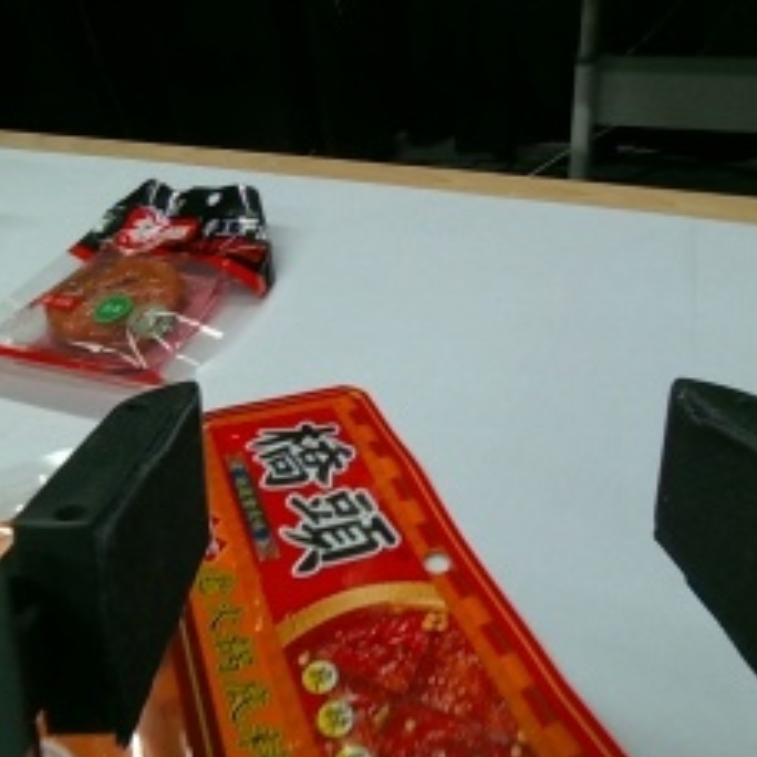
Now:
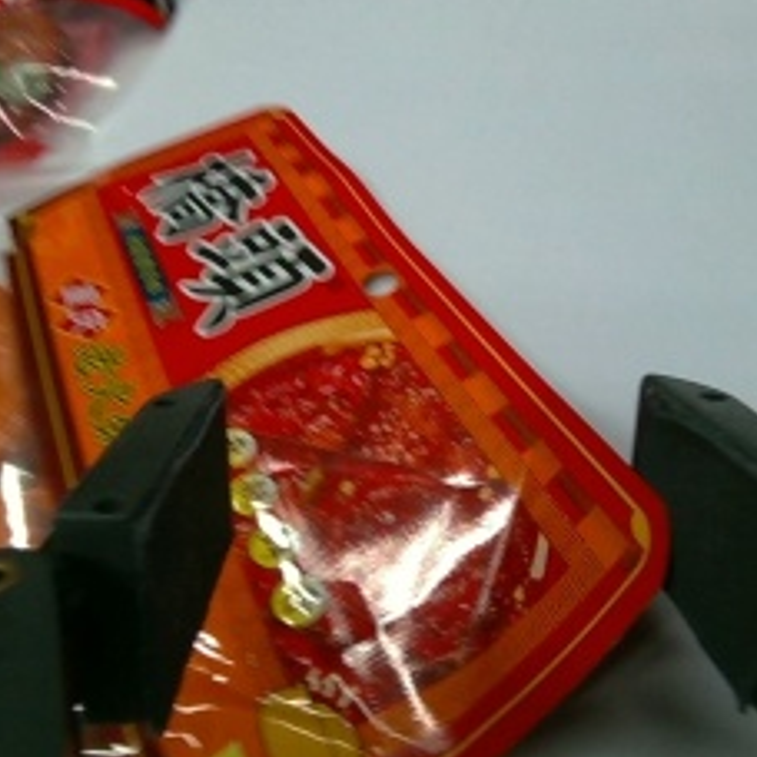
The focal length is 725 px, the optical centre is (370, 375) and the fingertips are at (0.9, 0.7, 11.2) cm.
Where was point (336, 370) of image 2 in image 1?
[403, 626]
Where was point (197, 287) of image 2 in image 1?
[293, 533]
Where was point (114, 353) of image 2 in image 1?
[226, 578]
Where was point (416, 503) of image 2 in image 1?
[463, 748]
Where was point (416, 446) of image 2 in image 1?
[463, 701]
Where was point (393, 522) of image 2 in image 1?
out of view
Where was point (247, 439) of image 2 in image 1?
[331, 671]
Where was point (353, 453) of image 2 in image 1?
[415, 697]
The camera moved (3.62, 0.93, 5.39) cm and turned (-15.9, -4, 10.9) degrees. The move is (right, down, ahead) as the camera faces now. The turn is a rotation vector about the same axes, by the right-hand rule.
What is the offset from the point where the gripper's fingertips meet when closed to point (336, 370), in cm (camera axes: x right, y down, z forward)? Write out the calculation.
Same point in image 1: (403, 626)
Lens distortion: small
Without the rotation = (403, 626) rotated by (15.9, 4, -10.9) degrees = (477, 403)
Shift in x = 477 - 336 = 141 px
Pixels from centre = 477 - 370 = 107 px
Depth = (focal length * move right - pixels from centre * move ahead) / shift = (725 * 3.62 - 107 * 5.39) / 141 = (2624.5 - 576.73) / 141 = 2047.77 / 141 = 14.5 cm
Right of the camera = (x - centre x) * depth / focal length = (336 - 370) * 14.5 / 725 = -0.7 cm
Down from the camera = (y - centre y) * depth / focal length = (370 - 375) * 14.5 / 725 = -0.1 cm
Offset = (right, down, depth) - fingertips = (-0.7, -0.1, 14.5) - (0.9, 0.7, 11.2) = (-1.6, -0.8, 3.3) cm
If I closed now, would that point be between the fingertips? no
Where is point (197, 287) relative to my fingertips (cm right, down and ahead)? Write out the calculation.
Same point in image 1: (293, 533)
Lens distortion: small
Without the rotation = (293, 533) rotated by (15.9, 4, -10.9) degrees = (357, 337)
Shift in x = 357 - 197 = 160 px
Pixels from centre = 357 - 370 = -13 px
Depth = (focal length * move right - pixels from centre * move ahead) / shift = (725 * 3.62 - (-13) * 5.39) / 160 = (2624.5 - (-70.07)) / 160 = 2694.57 / 160 = 16.8 cm
Right of the camera = (x - centre x) * depth / focal length = (197 - 370) * 16.8 / 725 = -4.0 cm
Down from the camera = (y - centre y) * depth / focal length = (287 - 375) * 16.8 / 725 = -2.0 cm
Offset = (right, down, depth) - fingertips = (-4.0, -2.0, 16.8) - (0.9, 0.7, 11.2) = (-4.9, -2.7, 5.6) cm
If I closed now, would that point be between the fingertips? no
